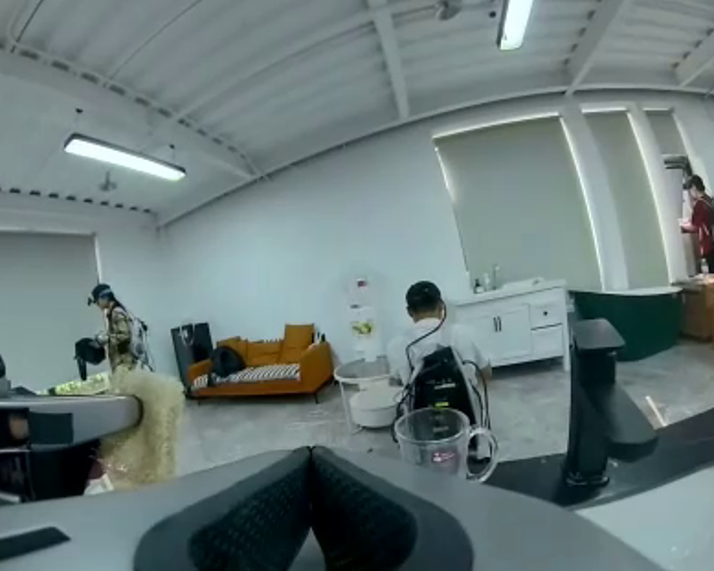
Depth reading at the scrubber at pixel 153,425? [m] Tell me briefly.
About 0.14 meters.
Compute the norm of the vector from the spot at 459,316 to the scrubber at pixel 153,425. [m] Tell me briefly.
Somewhere around 2.45 meters.
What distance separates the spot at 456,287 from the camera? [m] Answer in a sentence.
The camera is 2.80 meters from the spot at 456,287.
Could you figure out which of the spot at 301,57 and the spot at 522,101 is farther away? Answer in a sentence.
My answer is the spot at 522,101.
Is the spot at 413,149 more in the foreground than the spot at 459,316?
No.
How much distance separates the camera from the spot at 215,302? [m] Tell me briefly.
Approximately 3.42 meters.
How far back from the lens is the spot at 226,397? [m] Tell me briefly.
3.09 meters, roughly.
